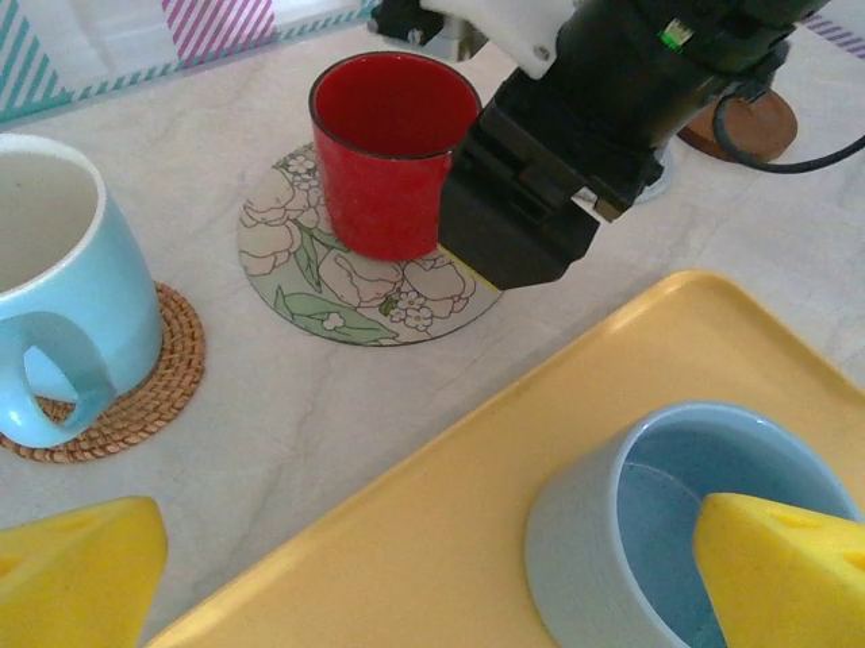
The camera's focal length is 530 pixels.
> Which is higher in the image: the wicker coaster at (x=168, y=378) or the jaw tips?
the wicker coaster at (x=168, y=378)
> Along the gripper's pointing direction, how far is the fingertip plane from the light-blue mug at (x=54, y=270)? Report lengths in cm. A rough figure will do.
~10 cm
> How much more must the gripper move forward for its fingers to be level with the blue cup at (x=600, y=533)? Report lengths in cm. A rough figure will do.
~6 cm
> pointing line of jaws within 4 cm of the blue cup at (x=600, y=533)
no
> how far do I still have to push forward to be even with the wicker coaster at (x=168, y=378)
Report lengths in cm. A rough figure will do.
~16 cm
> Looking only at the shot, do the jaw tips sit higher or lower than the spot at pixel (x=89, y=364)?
lower
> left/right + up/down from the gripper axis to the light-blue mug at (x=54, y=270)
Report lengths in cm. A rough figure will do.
left 12 cm, then up 1 cm
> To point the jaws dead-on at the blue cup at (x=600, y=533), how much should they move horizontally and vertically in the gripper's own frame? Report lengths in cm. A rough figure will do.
right 6 cm, then down 6 cm
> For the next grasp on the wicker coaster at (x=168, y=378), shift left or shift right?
left
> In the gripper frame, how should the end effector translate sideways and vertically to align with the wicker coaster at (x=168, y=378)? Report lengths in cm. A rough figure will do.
left 13 cm, then down 7 cm
